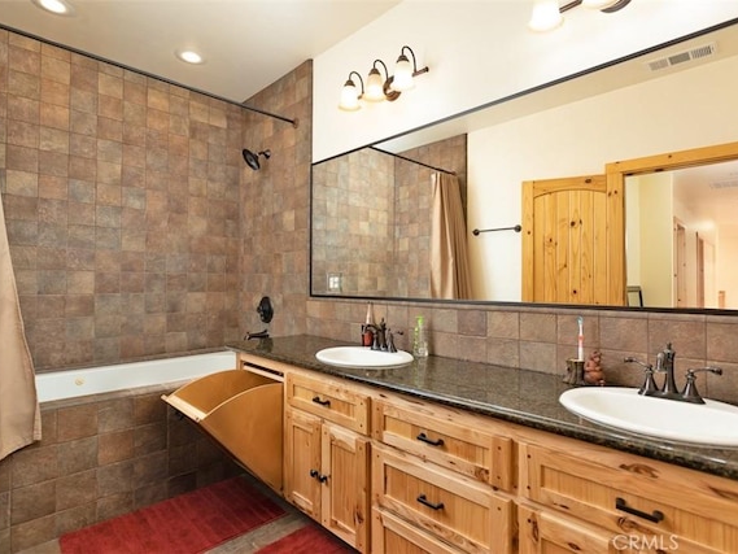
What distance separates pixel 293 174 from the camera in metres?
3.01

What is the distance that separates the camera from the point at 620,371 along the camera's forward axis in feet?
4.78

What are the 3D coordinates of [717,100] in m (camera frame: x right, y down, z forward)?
(1.10, -0.56, 1.29)

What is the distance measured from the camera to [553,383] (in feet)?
4.86

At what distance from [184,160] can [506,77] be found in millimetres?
2512

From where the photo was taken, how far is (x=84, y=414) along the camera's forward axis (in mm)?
2129

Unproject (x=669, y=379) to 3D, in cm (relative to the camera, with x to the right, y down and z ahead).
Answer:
(92, 31, 125)

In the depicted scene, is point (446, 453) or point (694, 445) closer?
point (694, 445)

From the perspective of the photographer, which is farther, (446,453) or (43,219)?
(43,219)

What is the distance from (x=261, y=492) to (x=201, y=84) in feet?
9.74

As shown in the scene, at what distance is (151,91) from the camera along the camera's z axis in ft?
10.2

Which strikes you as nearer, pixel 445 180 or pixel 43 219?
pixel 445 180

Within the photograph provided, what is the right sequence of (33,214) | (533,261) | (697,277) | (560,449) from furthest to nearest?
1. (33,214)
2. (533,261)
3. (697,277)
4. (560,449)

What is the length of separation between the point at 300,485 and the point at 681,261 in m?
1.81

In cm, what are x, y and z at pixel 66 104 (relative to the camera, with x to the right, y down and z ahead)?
(-198, -113, 276)

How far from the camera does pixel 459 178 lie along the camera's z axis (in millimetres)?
2018

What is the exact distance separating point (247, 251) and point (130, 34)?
1.62 metres

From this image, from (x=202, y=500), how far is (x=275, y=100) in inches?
109

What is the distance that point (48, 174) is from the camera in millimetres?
2684

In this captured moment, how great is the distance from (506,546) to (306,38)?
9.18 ft

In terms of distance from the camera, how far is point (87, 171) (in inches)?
112

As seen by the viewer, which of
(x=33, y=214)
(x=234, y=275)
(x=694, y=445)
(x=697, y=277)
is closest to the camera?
(x=694, y=445)

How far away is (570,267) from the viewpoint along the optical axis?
5.28 feet
